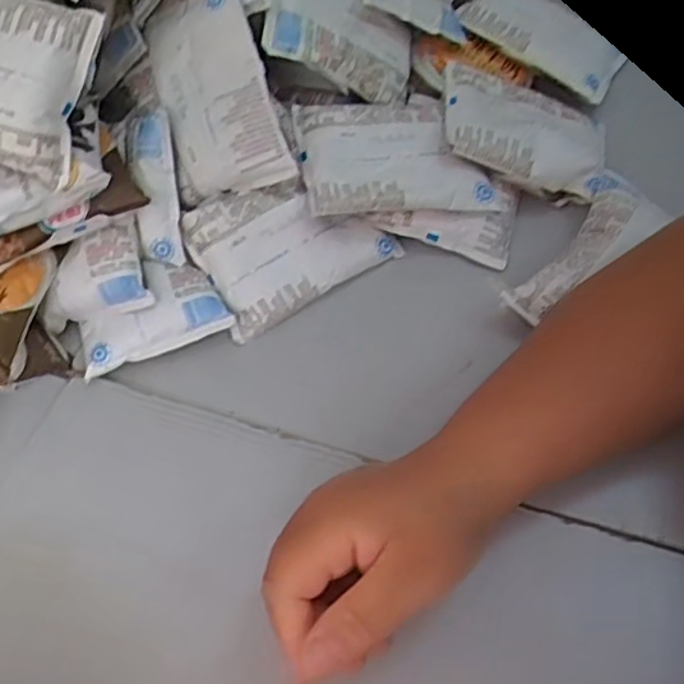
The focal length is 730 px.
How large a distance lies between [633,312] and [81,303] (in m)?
0.325

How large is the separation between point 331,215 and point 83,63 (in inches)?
6.42

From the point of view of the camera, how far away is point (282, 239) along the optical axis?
0.468 metres

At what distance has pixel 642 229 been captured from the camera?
1.468 ft

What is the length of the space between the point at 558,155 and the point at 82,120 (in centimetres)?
31.1

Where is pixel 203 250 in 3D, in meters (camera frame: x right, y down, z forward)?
(-0.089, -0.058, 0.469)

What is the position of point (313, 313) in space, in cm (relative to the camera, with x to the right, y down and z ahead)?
(-1.9, -1.9, 47.5)

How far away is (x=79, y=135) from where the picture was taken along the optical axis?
0.428 meters

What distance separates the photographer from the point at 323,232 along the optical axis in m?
0.473

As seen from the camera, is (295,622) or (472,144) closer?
(295,622)

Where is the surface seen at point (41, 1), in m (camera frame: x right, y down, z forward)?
(-0.158, -0.179, 0.384)

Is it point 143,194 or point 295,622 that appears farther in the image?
point 143,194

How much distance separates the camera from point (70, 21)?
37.9cm

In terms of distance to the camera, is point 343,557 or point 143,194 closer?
point 343,557

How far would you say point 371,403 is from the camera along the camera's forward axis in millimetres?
465

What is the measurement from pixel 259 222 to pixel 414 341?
0.125 m

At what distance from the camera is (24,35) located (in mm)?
380

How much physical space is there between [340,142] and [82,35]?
16.6 cm

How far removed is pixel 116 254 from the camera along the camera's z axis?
453 mm

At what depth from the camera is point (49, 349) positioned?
1.540 ft

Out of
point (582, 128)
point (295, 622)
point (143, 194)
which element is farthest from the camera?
point (582, 128)

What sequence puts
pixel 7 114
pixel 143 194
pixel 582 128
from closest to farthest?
pixel 7 114
pixel 143 194
pixel 582 128
